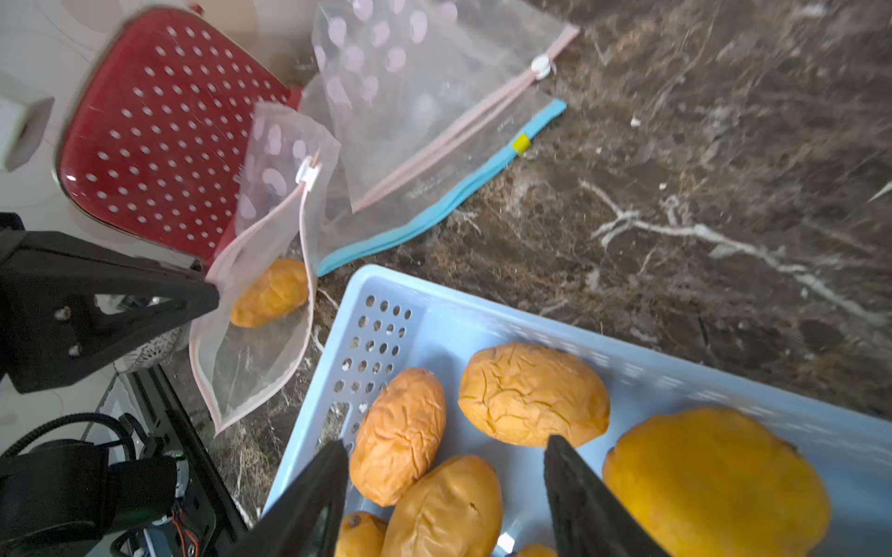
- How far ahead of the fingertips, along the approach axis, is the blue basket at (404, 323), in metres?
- 0.155 m
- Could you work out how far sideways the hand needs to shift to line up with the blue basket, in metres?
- Left by 0.036 m
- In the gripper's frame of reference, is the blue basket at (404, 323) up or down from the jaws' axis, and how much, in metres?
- Down by 0.062 m
